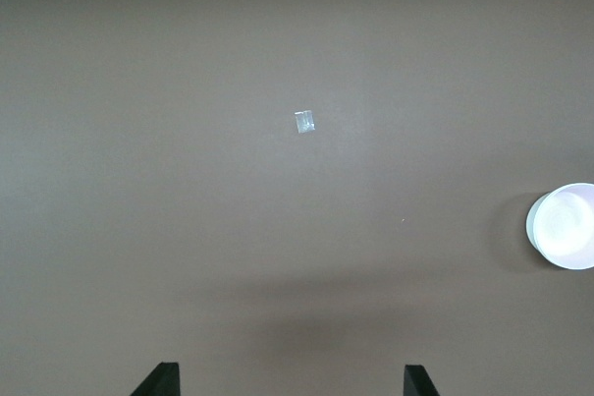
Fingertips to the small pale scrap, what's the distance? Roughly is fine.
It's 17 in.

